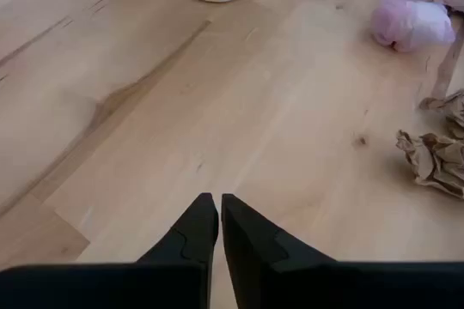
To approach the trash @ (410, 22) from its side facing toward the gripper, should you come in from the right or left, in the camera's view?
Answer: Left
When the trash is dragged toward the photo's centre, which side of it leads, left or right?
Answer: Left
